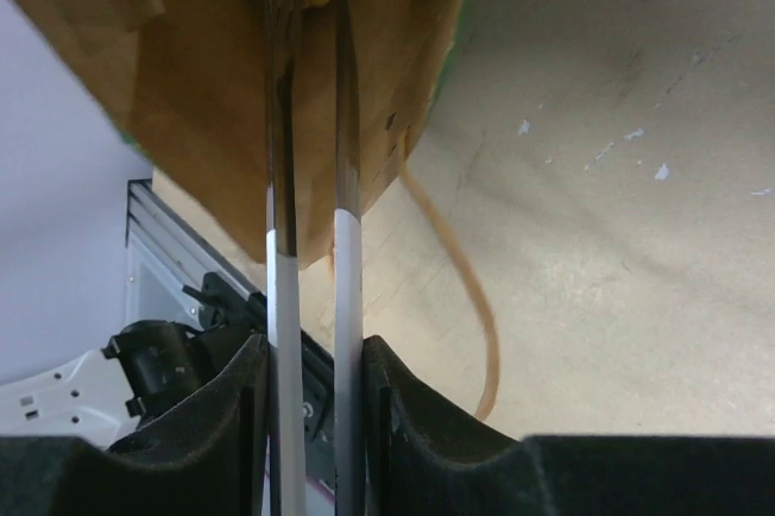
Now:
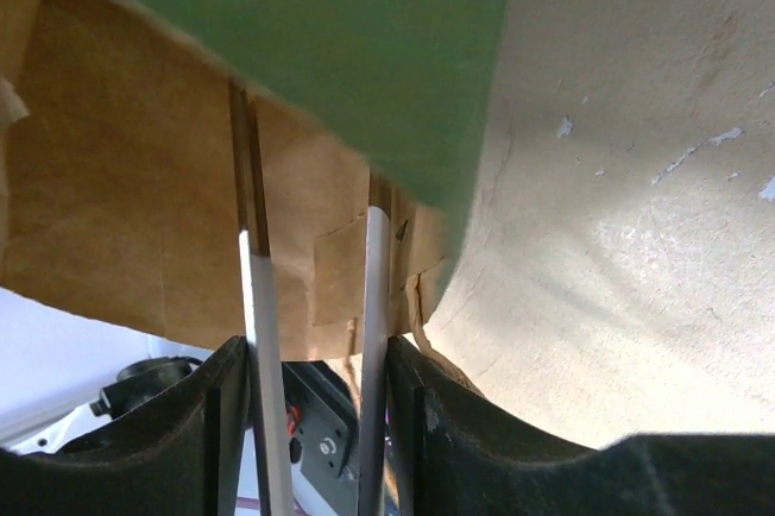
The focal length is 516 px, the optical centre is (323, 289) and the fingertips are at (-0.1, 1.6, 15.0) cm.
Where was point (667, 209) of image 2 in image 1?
[594, 188]
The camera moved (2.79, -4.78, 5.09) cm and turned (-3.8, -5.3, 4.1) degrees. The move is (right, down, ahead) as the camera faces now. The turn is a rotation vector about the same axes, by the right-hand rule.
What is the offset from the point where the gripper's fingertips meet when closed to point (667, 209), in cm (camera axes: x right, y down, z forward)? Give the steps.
In image 1: (594, 188)
Lens distortion: small
Without the rotation = (594, 188) rotated by (3.8, 5.3, -4.1) degrees = (654, 123)
Disparity in y = 123 − 209 = -86 px
Pixels from centre = 123 − 289 = -166 px
Depth = (focal length × move down − pixels from centre × move ahead) / disparity = (516 × (-4.78) − (-166) × 5.09) / (-86) = (-2466.48 − (-844.94)) / (-86) = -1621.54 / (-86) = 18.9 cm
Right of the camera ≈ 12.8 cm
Down from the camera ≈ -3.0 cm
From the fingertips = (right, down, depth) − fingertips = (12.8, -3.0, 18.9) − (-0.1, 1.6, 15.0) = (12.9, -4.6, 3.9) cm
Between the fingers? no
